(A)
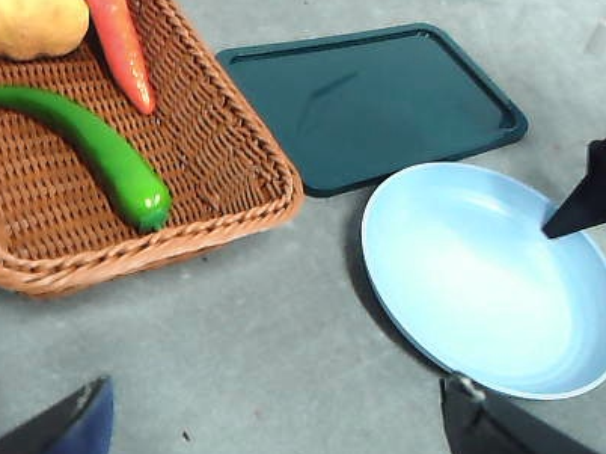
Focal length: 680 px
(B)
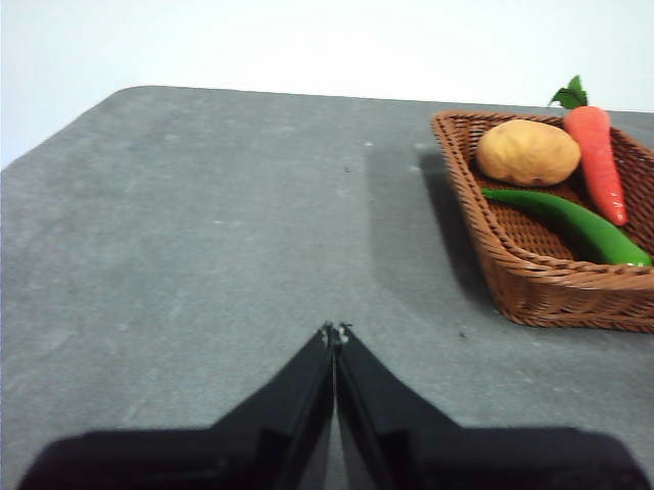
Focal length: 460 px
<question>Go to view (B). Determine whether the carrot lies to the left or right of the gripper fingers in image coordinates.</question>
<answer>right</answer>
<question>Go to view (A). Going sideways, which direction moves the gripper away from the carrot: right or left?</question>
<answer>right</answer>
